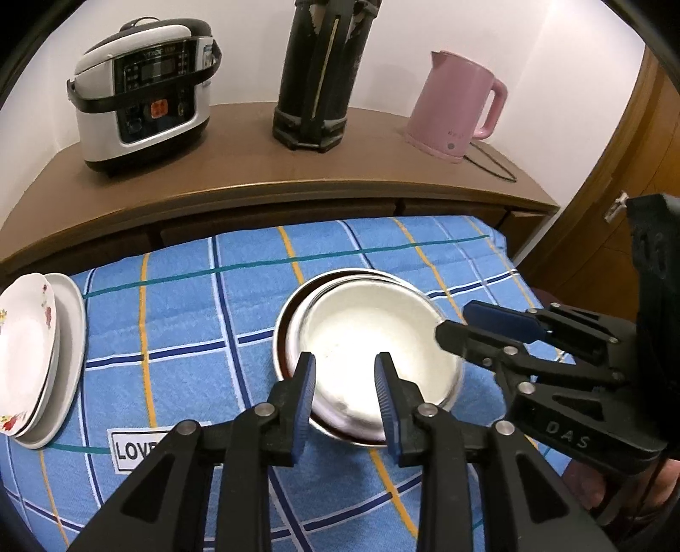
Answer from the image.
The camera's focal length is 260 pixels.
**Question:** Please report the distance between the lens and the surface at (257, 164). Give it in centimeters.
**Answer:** 27.6 centimeters

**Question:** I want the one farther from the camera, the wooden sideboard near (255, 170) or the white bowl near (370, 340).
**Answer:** the wooden sideboard

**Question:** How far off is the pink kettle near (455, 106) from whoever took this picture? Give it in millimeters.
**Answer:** 359 millimeters

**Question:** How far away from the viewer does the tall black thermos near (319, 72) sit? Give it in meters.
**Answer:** 0.223 meters

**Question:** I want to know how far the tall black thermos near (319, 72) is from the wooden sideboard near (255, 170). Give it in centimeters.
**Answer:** 14.2 centimeters

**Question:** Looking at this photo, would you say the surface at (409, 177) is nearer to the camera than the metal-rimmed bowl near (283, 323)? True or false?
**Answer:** false

